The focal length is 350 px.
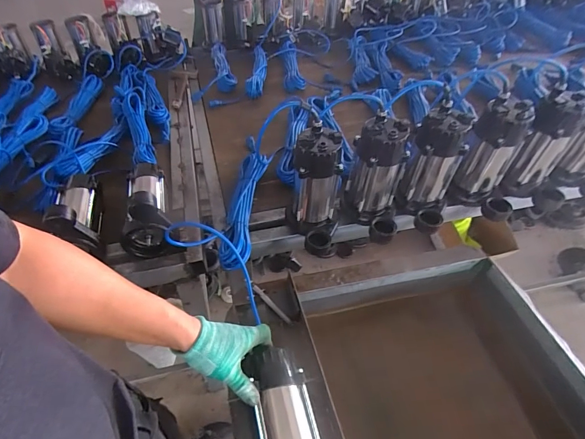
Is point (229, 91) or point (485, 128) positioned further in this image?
point (229, 91)

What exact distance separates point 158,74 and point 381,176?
95.6 cm

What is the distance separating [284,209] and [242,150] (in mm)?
265

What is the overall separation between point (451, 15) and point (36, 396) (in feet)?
5.894

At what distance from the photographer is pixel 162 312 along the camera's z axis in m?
0.436

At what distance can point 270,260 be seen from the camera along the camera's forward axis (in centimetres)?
168.6

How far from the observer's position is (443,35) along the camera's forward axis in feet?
4.595

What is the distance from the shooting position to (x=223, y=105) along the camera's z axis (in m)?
1.208

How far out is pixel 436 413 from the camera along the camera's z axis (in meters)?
0.739

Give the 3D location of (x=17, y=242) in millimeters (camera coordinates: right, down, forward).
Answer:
(-295, 24, 349)

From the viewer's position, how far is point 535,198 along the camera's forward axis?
897 millimetres

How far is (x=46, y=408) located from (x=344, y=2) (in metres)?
1.619

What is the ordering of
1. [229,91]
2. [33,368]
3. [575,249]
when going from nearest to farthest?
[33,368], [229,91], [575,249]

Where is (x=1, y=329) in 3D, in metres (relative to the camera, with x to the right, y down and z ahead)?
(-0.193, 0.073, 0.215)

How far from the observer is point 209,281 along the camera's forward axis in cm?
156.4

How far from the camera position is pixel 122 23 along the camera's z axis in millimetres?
1296

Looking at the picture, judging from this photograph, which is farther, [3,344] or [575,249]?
[575,249]

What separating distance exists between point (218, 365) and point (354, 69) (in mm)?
1165

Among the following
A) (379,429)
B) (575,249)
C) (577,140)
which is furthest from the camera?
(575,249)

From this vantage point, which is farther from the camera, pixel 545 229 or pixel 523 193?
pixel 545 229

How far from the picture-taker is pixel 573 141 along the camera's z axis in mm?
836

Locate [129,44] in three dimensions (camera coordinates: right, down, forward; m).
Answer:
(-0.660, -0.704, 1.359)

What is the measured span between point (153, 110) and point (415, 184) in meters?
0.823
